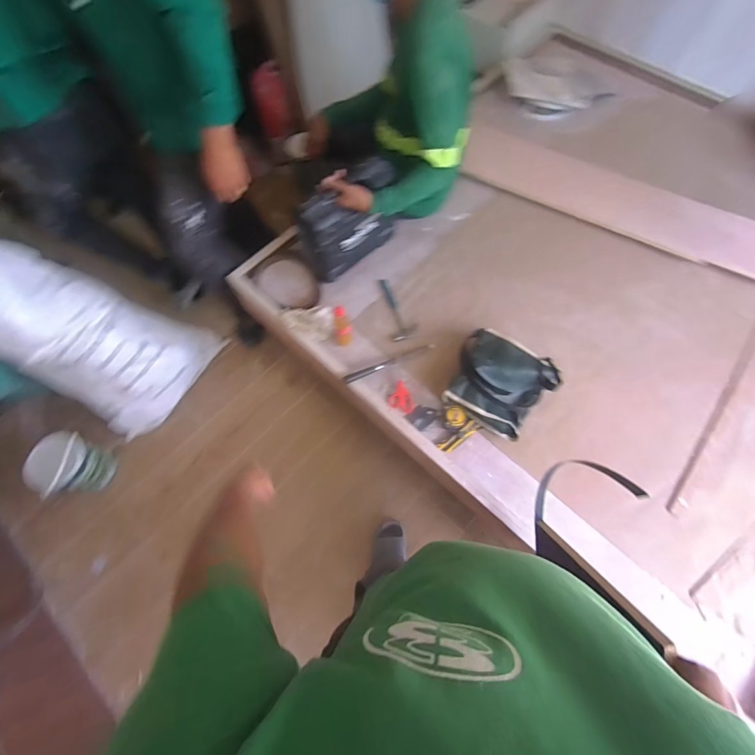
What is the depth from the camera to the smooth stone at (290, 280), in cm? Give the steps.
Edges: (254, 282), (318, 282)
Real span across the view ≈ 22.4 cm
Apparent span = 318 - 254 = 64 px
Focal length ≈ 370 px
Depth = focal length × real span / apparent span = 370 × 22.4 / 64 = 129.5 cm
